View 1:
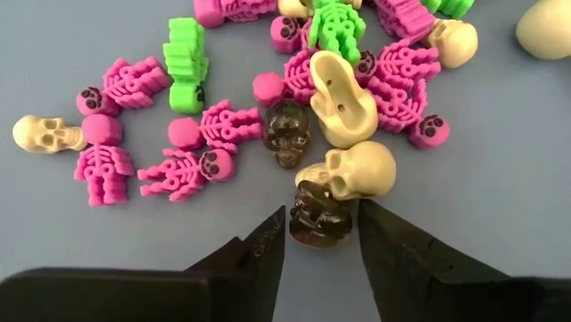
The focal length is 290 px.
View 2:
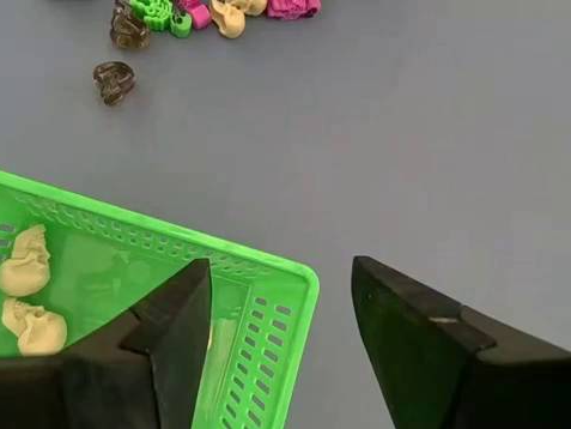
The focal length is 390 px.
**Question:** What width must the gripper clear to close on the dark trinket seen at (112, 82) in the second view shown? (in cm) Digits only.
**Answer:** 2.2

